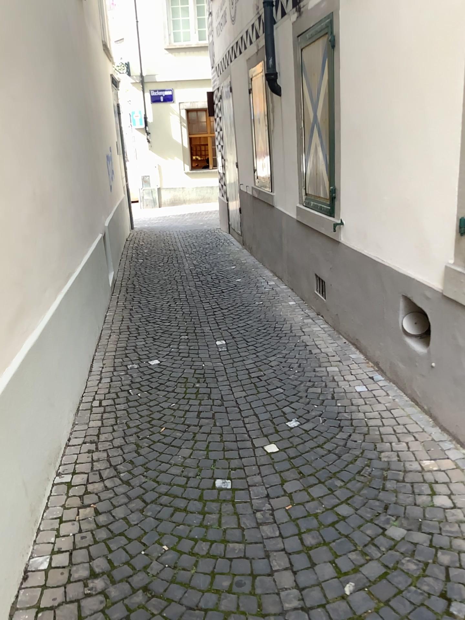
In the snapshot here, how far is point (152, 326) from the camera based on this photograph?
4.86 metres

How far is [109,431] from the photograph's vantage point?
10.0ft

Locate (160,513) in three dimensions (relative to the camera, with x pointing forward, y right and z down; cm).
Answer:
(235, -33, 96)

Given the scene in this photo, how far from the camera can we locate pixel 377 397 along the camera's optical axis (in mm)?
3291

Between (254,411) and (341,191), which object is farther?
(341,191)

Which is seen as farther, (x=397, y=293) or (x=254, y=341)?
(x=254, y=341)

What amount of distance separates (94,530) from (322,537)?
98cm

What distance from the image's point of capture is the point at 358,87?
3.49 meters

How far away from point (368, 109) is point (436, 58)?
861 mm

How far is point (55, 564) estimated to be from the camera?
6.70ft

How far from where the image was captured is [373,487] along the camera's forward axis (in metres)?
2.44

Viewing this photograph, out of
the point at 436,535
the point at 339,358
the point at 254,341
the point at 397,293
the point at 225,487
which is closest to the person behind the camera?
the point at 436,535

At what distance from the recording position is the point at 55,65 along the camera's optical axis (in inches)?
148

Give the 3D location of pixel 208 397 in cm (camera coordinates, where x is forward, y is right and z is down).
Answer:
(351, -16, 64)

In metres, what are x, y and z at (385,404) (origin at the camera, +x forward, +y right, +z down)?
(3.19, 0.95, 0.63)

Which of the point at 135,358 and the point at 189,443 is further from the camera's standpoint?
the point at 135,358

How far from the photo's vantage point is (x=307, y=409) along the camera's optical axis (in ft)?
10.7

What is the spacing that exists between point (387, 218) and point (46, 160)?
2148mm

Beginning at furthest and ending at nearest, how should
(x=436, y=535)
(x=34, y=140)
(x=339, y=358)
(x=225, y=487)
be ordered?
1. (x=339, y=358)
2. (x=34, y=140)
3. (x=225, y=487)
4. (x=436, y=535)

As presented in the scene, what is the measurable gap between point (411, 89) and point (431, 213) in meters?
0.68

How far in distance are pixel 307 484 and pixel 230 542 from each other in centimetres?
53

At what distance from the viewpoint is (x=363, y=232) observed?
146 inches

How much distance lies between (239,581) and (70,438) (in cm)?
139
